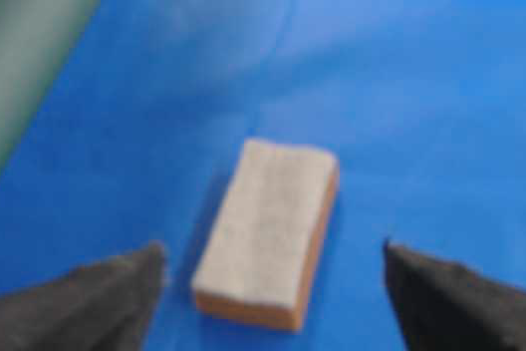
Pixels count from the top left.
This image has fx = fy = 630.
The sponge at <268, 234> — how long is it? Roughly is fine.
I'd put the sponge at <268, 234> at 11 cm.
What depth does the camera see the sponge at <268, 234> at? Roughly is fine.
It's about 34 cm away.
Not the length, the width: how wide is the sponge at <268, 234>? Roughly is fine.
Probably around 6 cm.
